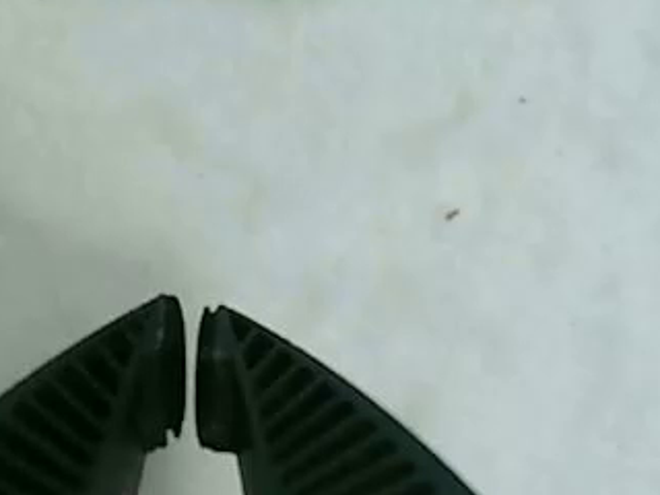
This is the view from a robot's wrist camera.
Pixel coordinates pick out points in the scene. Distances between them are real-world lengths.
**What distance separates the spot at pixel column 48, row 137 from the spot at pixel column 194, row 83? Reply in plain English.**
The Euclidean distance from the spot at pixel column 48, row 137 to the spot at pixel column 194, row 83 measures 2.7 cm.

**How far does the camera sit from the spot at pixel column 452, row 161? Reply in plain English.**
Relative to the camera, the spot at pixel column 452, row 161 sits at a depth of 16.2 cm.

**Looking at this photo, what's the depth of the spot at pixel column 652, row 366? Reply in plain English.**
The spot at pixel column 652, row 366 sits 16.2 cm from the camera.

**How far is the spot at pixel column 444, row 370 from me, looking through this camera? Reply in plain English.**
From the lens, the spot at pixel column 444, row 370 is about 15.8 cm away.

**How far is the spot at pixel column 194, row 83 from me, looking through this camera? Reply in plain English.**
The distance between the lens and the spot at pixel column 194, row 83 is 15.9 cm.

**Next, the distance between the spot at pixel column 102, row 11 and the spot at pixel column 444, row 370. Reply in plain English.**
The segment joining the spot at pixel column 102, row 11 and the spot at pixel column 444, row 370 has a length of 8.5 cm.

